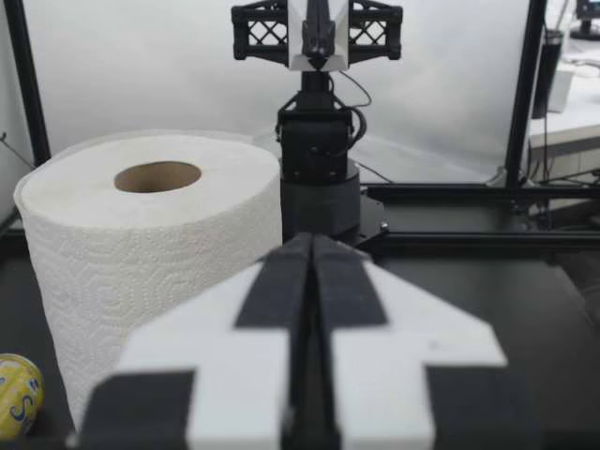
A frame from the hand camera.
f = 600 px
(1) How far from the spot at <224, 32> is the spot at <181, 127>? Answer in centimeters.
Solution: About 15.5 cm.
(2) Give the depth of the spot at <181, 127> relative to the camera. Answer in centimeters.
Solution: Depth: 88.0 cm.
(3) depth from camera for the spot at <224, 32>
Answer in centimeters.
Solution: It's 81.7 cm away.
